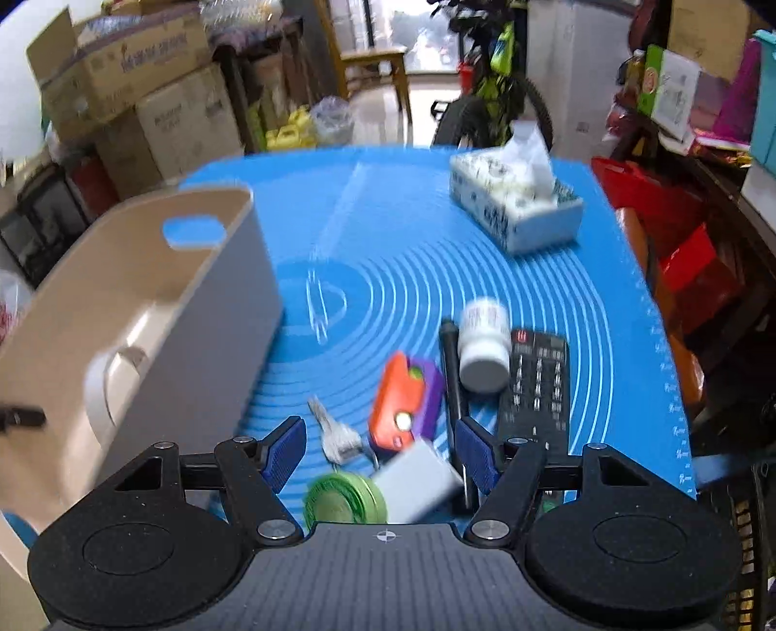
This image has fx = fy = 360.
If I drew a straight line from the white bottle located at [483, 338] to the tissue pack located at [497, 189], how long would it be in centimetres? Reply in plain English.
The distance separating the white bottle located at [483, 338] and the tissue pack located at [497, 189] is roughly 18 centimetres.

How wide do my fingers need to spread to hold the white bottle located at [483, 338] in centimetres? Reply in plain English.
Edge to edge, the white bottle located at [483, 338] spans 3 centimetres.

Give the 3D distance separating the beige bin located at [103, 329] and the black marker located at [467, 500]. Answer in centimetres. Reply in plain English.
The beige bin located at [103, 329] and the black marker located at [467, 500] are 36 centimetres apart.

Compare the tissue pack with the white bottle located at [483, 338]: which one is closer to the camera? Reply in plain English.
Weighing the tissue pack against the white bottle located at [483, 338] for camera distance, the nearer is the white bottle.

